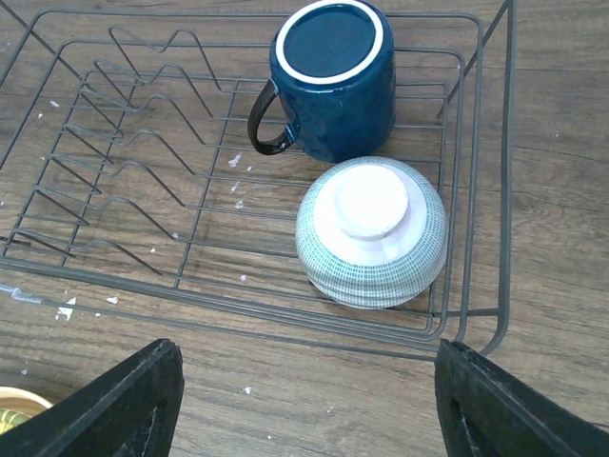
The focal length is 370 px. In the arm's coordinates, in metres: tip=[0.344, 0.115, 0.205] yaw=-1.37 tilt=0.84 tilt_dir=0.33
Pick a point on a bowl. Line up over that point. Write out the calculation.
Bowl: at (371, 233)
Going straight down, the gripper lands at: (345, 375)
Offset right in the image ≈ 0.023 m
Offset up in the image ≈ 0.076 m
Image right, in the arm's axes = (cos(yaw), sin(yaw)) = (cos(-1.37), sin(-1.37)) = (0.199, -0.980)
Image up, in the arm's axes = (-sin(yaw), cos(yaw)) = (0.980, 0.199)
Move = offset right × image right + offset up × image up = 0.023 × (0.199, -0.980) + 0.076 × (0.980, 0.199) = (0.079, -0.007) m
New position = tip + move = (0.344, 0.115) + (0.079, -0.007) = (0.423, 0.108) m
Length of the move = √(0.079² + (-0.007)²) = 0.079 m
Lined up to begin with (within 0.02 m)? 0.079 ≥ 0.02, so no
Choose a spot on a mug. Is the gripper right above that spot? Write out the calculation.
Mug: at (333, 77)
Going straight down, the gripper lands at: (345, 375)
Offset right in the image ≈ 0.005 m, ignoring height (the point only appears left of the landing spot because of the viewpoint)
Offset up in the image ≈ 0.169 m
Image right, in the arm's axes = (cos(yaw), sin(yaw)) = (cos(-1.37), sin(-1.37)) = (0.199, -0.980)
Image up, in the arm's axes = (-sin(yaw), cos(yaw)) = (0.980, 0.199)
Move = offset right × image right + offset up × image up = 0.005 × (0.199, -0.980) + 0.169 × (0.980, 0.199) = (0.167, 0.029) m
New position = tip + move = (0.344, 0.115) + (0.167, 0.029) = (0.511, 0.144) m
Length of the move = √(0.167² + 0.029²) = 0.169 m
Lined up (within 0.02 m)? 0.169 ≥ 0.02, so no
